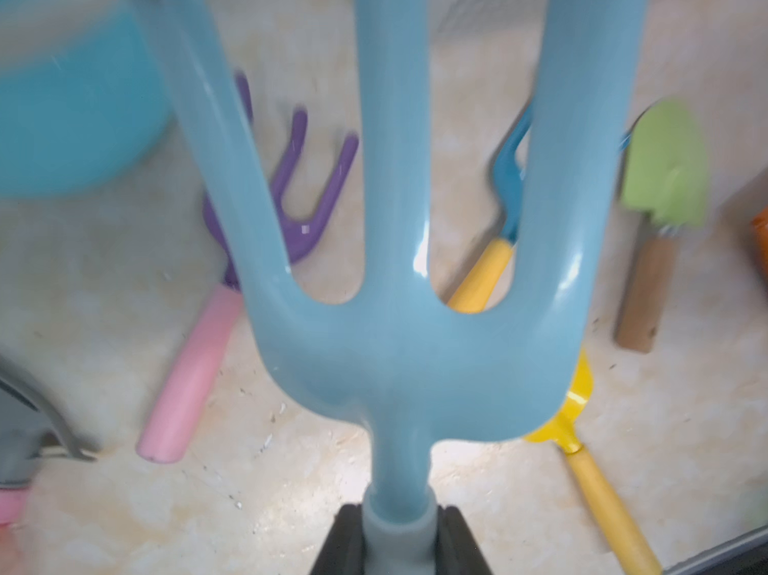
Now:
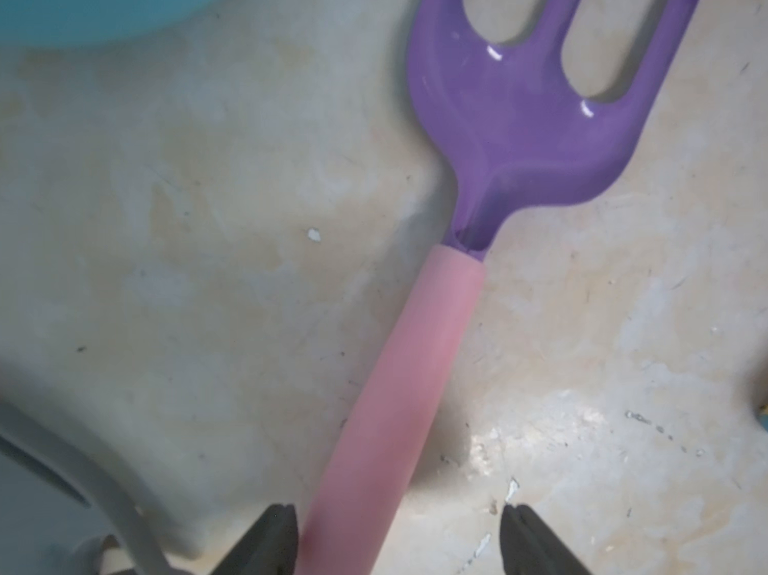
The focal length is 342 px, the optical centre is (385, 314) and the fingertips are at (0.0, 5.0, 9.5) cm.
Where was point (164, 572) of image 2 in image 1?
[78, 452]
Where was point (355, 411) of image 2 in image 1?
[180, 358]
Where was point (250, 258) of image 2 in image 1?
[134, 288]
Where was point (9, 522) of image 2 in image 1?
out of view
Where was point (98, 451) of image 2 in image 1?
[44, 390]
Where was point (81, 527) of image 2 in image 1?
[33, 422]
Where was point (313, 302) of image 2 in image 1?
[167, 309]
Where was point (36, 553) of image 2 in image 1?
[8, 432]
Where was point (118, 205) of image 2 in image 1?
[65, 265]
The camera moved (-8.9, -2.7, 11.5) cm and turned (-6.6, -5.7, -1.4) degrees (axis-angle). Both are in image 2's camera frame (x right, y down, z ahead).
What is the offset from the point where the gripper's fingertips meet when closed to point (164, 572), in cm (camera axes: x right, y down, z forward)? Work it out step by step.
Match in image 1: (78, 452)
Lens distortion: small
With the camera's turn undone = (78, 452) rotated by (6.6, 5.7, 1.4) degrees = (141, 393)
Shift in y = 393 − 572 = -179 px
Pixels from centre = 393 − 314 = 79 px
Depth = (focal length × move down − pixels from centre × move ahead) / shift = (342 × (-2.7) − 79 × 11.5) / (-179) = (-923.4 − 908.5) / (-179) = -1831.9 / (-179) = 10.2 cm
Right of the camera ≈ -6.7 cm
Down from the camera ≈ 7.2 cm
Offset = (right, down, depth) − fingertips = (-6.7, 7.2, 10.2) − (0.0, 5.0, 9.5) = (-6.7, 2.2, 0.7) cm
Between the fingers? no
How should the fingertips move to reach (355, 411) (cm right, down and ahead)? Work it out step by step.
Match in image 1: (180, 358)
Lens distortion: small
With the camera's turn undone = (180, 358) rotated by (6.6, 5.7, 1.4) degrees = (225, 313)
Shift in x = 225 − 355 = -130 px
Pixels from centre = 225 − 385 = -160 px
Depth = (focal length × move right − pixels from centre × move ahead) / shift = (342 × (-8.9) − (-160) × 11.5) / (-130) = (-3043.8 − (-1840)) / (-130) = -1203.8 / (-130) = 9.3 cm
Right of the camera ≈ -0.8 cm
Down from the camera ≈ 2.4 cm
Offset = (right, down, depth) − fingertips = (-0.8, 2.4, 9.3) − (0.0, 5.0, 9.5) = (-0.8, -2.6, -0.2) cm
Between the fingers? no
